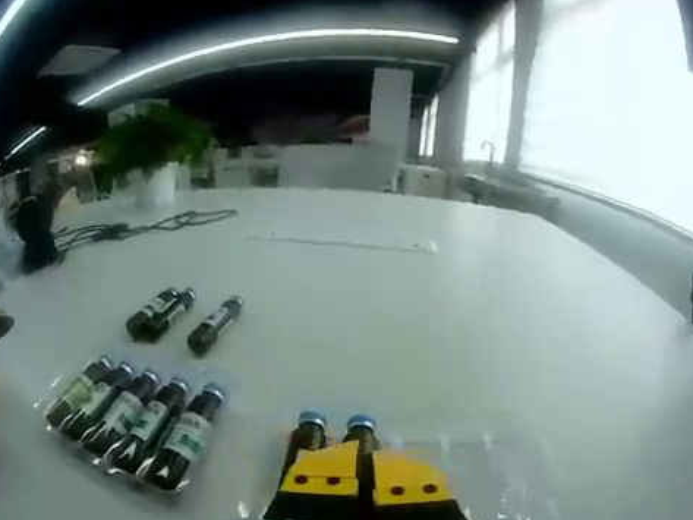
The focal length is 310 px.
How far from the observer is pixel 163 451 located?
0.337ft

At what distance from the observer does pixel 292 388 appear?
18.0 centimetres

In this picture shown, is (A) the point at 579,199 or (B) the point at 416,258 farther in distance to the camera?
(A) the point at 579,199

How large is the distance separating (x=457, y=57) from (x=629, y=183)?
4041 mm

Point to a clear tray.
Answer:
(491, 469)

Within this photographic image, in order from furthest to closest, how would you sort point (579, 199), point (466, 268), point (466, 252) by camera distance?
point (579, 199)
point (466, 252)
point (466, 268)

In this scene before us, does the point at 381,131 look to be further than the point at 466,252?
Yes

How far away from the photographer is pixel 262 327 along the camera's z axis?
0.244m

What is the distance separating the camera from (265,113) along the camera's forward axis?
15.433 ft

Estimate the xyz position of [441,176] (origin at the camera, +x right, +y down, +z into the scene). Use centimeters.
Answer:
(84.9, -78.0, 266.9)

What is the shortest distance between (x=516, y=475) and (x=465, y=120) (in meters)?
3.982

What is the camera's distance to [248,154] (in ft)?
14.858

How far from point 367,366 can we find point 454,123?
438.8cm

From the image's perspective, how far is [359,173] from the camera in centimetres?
134.3

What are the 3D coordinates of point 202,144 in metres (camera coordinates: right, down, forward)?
(-0.409, -0.337, 0.772)

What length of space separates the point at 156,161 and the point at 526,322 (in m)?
0.893

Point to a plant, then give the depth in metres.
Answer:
[156,144], 0.678 metres

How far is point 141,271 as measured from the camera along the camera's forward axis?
0.349m

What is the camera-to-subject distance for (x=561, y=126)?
1225mm
